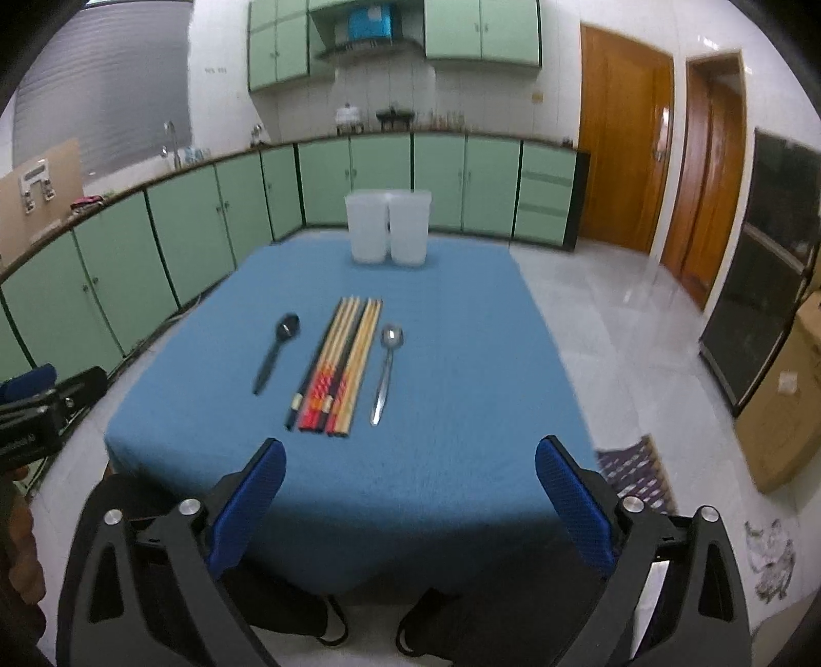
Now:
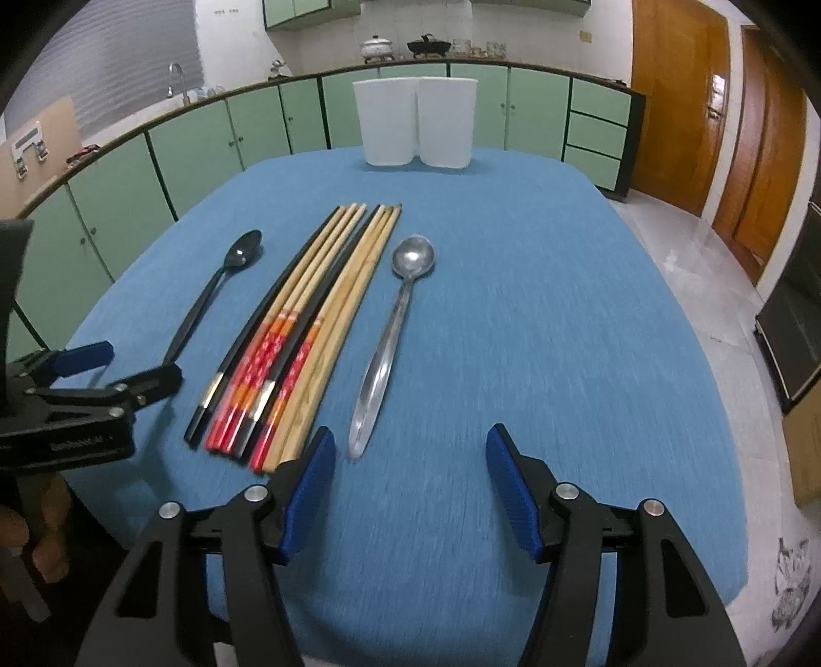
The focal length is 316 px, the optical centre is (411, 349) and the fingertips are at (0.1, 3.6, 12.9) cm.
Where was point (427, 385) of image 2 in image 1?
[407, 403]
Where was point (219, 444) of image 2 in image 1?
[308, 425]
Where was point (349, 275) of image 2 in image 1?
[359, 346]
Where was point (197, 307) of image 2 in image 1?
[268, 360]
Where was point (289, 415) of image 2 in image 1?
[343, 409]
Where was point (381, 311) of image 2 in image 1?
[378, 364]
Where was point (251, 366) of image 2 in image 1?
[316, 390]
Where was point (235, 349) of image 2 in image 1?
[303, 382]
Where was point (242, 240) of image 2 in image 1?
[285, 320]
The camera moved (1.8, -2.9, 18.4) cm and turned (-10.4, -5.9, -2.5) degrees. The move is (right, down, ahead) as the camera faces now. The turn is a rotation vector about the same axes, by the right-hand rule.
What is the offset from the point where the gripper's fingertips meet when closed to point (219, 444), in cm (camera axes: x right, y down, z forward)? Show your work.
Match in image 1: (308, 425)
Lens distortion: too large to triangulate
Depth ≈ 12.2 cm
Right of the camera ≈ -8.9 cm
Down from the camera ≈ 4.4 cm
From the fingertips = (right, down, depth) - fingertips = (-8.9, 4.4, 12.2) - (0.1, 3.6, 12.9) = (-9.0, 0.8, -0.7) cm
Between the fingers? no
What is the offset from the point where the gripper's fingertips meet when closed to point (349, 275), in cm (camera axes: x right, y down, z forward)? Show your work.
Match in image 1: (359, 346)
Lens distortion: small
Corrected for the turn = (359, 346) rotated by (10.4, 5.9, 2.5) degrees = (393, 287)
Parallax in x = 393 - 349 = 44 px
Pixels from centre = 393 - 411 = -18 px
Depth = (focal length · move right - pixels from centre · move ahead) / parallax = (316 · 1.8 - (-18) · 18.4) / 44 = (568.8 - (-331.2)) / 44 = 900 / 44 = 20.5 cm
Right of the camera ≈ -4.1 cm
Down from the camera ≈ -5.0 cm
From the fingertips = (right, down, depth) - fingertips = (-4.1, -5.0, 20.5) - (0.1, 3.6, 12.9) = (-4.2, -8.6, 7.6) cm
Between the fingers? no
